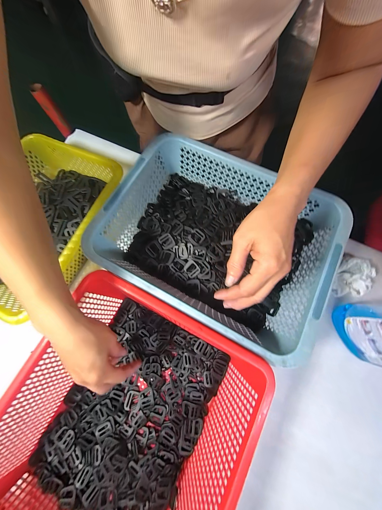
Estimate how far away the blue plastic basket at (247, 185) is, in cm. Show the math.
Endpoints: (121, 179), (329, 299)
Actual span: about 45.9 cm
Span in pixels = sqrt((329 - 121)^2 + (299 - 179)^2) = 240 px
Focal length: about 170 px
Depth = focal length * actual span / span in pixels = 170 * 45.9 / 240 = 32.5 cm
